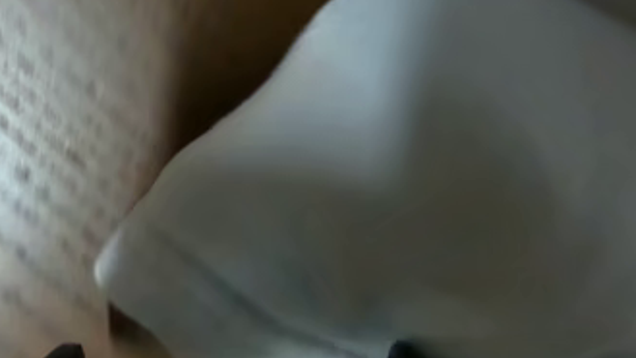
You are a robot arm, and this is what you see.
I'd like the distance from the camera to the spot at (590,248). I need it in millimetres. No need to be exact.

90

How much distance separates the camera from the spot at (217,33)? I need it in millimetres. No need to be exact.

86

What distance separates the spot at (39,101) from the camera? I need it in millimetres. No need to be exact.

86

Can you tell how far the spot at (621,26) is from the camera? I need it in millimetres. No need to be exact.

88

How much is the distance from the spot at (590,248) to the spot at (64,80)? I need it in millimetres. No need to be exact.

76

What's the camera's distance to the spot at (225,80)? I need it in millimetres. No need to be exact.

89

